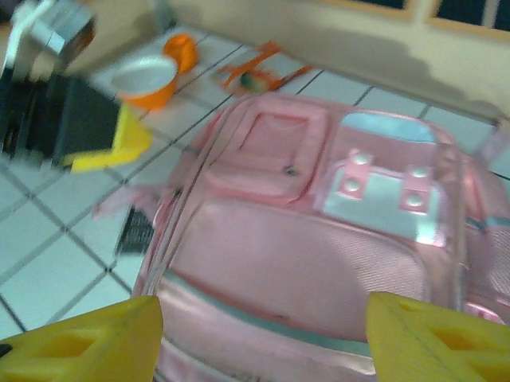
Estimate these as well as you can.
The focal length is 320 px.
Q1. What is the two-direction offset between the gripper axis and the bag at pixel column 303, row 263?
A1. 0.038 metres right, 0.099 metres down

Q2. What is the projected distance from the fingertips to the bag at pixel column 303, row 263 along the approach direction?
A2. 0.145 metres

